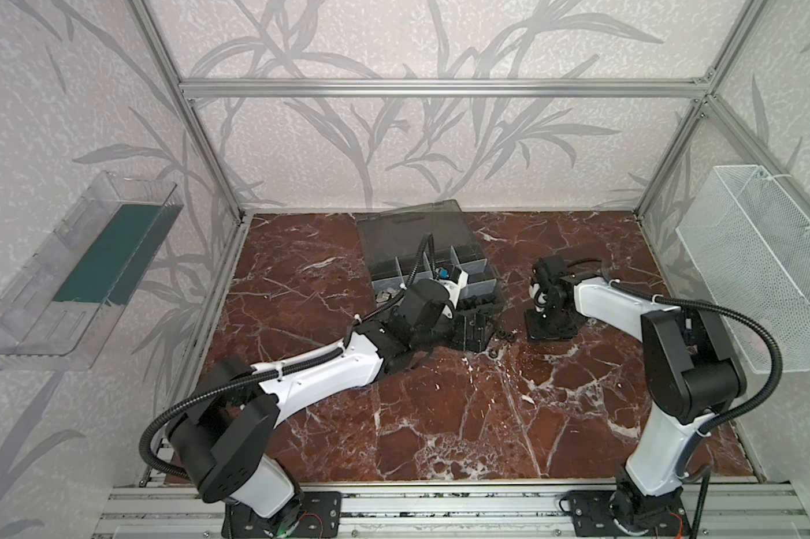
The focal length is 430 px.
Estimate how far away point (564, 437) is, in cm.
84.4
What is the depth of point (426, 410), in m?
0.878
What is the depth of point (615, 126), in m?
1.080
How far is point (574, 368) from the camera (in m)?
0.940
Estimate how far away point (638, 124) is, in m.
1.073
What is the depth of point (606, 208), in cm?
126.4
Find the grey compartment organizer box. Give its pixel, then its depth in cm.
(390, 260), 105.5 cm
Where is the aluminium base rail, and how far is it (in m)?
(723, 512), 0.768 m
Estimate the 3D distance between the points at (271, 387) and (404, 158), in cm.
80.0
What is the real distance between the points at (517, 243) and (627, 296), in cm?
56.1
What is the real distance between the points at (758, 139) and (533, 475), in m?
0.805
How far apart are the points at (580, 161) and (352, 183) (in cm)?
63.8
